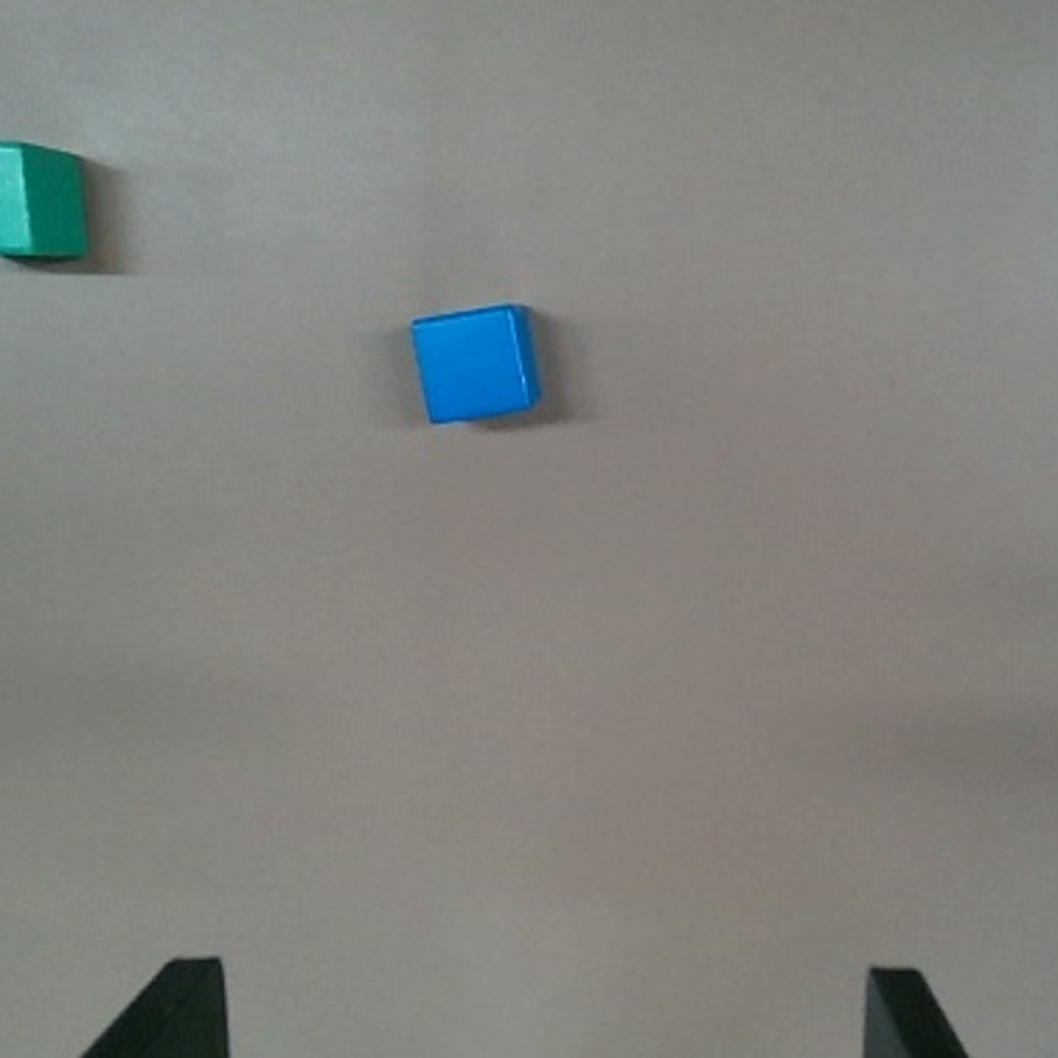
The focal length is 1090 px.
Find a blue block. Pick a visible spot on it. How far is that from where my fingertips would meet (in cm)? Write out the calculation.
Where the fingertips would meet: pixel (558, 992), depth ≈ 16.4 cm
Blue block: pixel (475, 355), depth ≈ 51.4 cm
Ahead = object depth − fingertip depth = 51.4 − 16.4 = 35.0 cm
Right of the fingertips ≈ -6.2 cm
Down from the fingertips ≈ -17.4 cm
Total distance = √(ahead² + right² + down²) = √(35.0² + (-6.2)² + (-17.4)²) = 39.6 cm
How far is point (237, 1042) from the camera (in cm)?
67.0
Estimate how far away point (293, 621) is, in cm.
59.7
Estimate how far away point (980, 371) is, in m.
0.55
